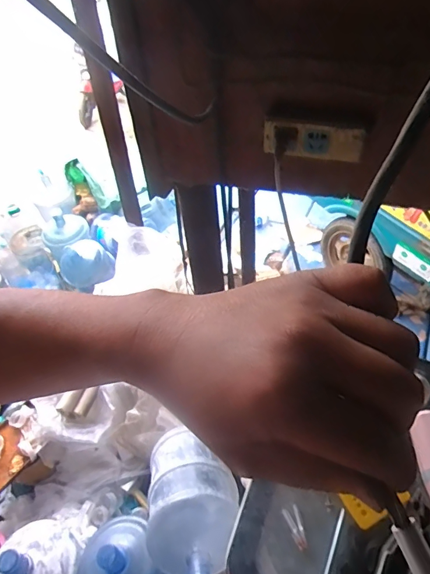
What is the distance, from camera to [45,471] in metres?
1.568

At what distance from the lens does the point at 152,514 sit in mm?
1050

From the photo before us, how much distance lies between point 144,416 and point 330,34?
129.7 centimetres

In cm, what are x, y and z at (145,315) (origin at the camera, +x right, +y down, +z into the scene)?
(-3.4, 1.4, 20.8)

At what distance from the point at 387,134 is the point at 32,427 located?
1.514m

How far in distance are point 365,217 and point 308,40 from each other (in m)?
0.386

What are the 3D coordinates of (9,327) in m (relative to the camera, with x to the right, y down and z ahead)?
(-0.130, 0.026, 0.263)

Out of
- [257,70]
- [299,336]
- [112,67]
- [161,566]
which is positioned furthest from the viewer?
[161,566]

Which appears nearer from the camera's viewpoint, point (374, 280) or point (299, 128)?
point (374, 280)

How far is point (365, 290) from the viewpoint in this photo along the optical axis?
0.567 ft

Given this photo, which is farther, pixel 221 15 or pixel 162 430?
pixel 162 430

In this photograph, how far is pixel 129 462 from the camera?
1.569 m

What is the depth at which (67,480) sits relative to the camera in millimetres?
1546

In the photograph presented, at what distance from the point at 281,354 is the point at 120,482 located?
5.278 feet

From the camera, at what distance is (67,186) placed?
2479 millimetres

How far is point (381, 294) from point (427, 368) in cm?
70.2

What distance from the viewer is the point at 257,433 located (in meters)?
0.154

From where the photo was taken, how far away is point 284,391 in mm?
145

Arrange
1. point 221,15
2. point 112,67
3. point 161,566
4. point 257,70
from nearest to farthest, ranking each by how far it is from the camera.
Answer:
point 112,67
point 221,15
point 257,70
point 161,566

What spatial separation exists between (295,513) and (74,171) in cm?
242.0

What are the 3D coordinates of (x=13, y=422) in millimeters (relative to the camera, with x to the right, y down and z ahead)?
(-759, 509, 1570)

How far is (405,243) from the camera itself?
1708 millimetres

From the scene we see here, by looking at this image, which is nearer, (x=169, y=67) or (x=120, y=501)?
(x=169, y=67)
